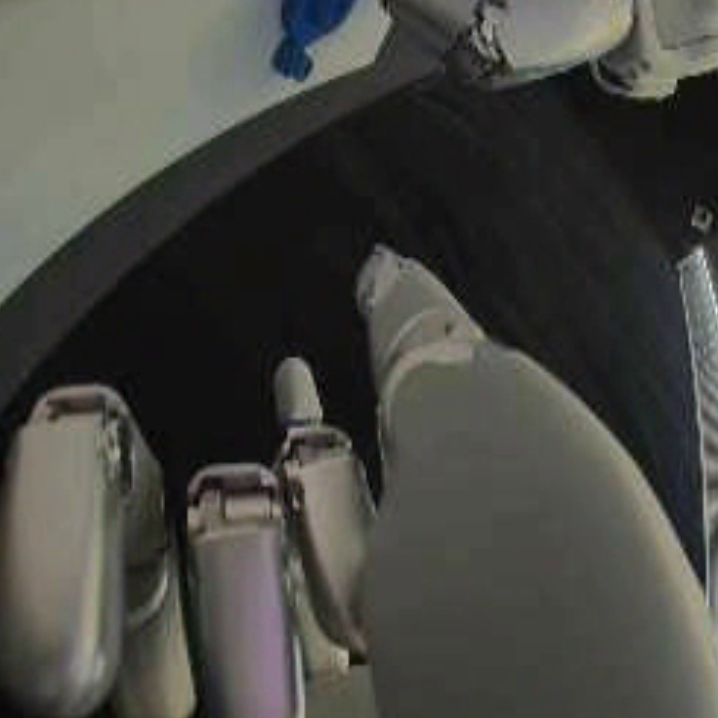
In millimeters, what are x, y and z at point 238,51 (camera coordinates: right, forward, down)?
(-73, 205, -145)

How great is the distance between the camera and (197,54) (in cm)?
17.9

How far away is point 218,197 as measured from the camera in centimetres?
30.9

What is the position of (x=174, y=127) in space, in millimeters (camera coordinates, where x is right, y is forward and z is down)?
(-106, 203, -107)

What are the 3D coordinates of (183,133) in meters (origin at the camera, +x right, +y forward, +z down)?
(-0.105, 0.213, -0.108)

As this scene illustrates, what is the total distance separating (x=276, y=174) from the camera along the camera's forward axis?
0.35 m

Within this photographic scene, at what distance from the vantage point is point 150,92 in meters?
0.17

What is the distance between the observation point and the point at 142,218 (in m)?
0.23

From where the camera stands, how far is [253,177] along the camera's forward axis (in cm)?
33.6

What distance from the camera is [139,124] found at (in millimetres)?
176

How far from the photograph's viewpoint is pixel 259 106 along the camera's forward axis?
0.27 metres

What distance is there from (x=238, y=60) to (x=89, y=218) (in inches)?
4.32

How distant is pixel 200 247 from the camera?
0.29 metres
